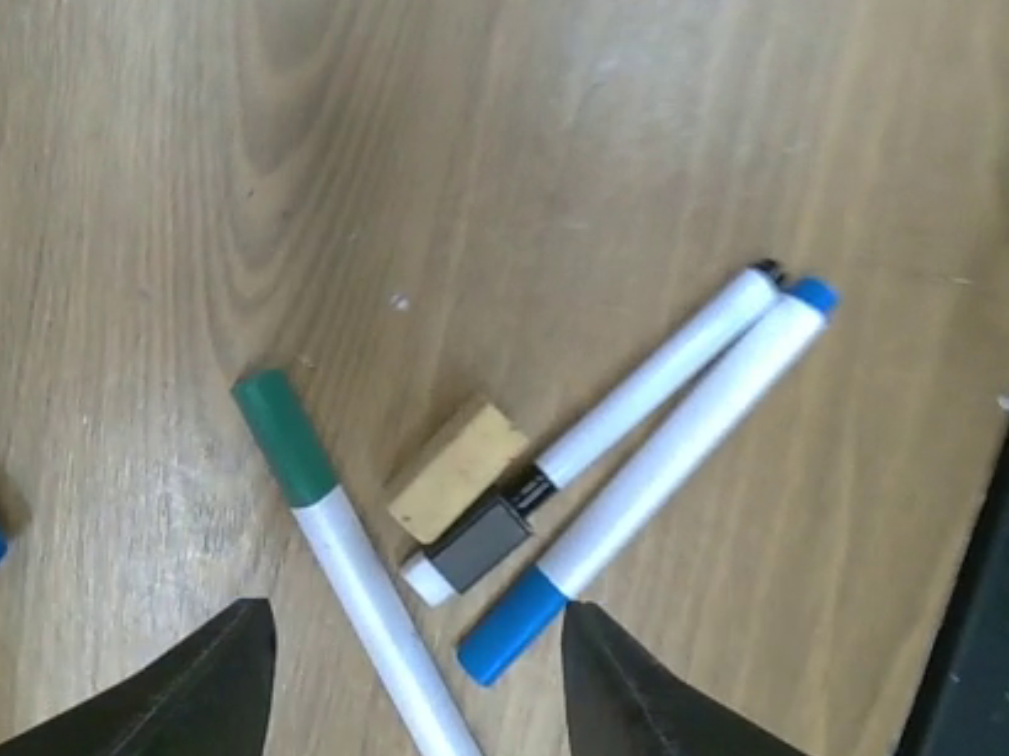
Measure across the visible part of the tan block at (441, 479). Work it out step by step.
Physical size ~ 3.2 cm
Opposite edges: (399, 522), (505, 416)
Size in pixels = sqrt((505 - 399)**2 + (522 - 416)**2) = 150 px
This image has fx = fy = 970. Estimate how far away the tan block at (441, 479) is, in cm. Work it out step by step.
Depth = focal length * physical size / size in pixels = 970 * 3.2 / 150 = 20.7 cm
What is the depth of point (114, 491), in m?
0.22
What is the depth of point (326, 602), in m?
0.23
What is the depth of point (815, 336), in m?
0.23
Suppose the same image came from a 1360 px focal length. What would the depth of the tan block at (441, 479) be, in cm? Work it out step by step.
Depth = focal length * physical size / size in pixels = 1360 * 3.2 / 150 = 29.0 cm
